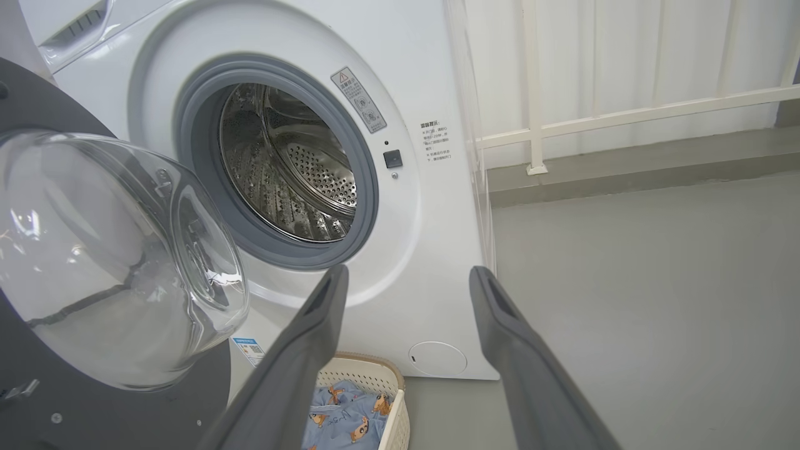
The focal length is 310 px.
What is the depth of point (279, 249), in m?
0.54
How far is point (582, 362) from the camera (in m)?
0.55
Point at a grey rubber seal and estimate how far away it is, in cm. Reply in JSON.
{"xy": [262, 241], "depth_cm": 53.8}
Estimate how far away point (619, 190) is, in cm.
102.3
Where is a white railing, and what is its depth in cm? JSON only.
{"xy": [726, 100], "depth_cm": 84.0}
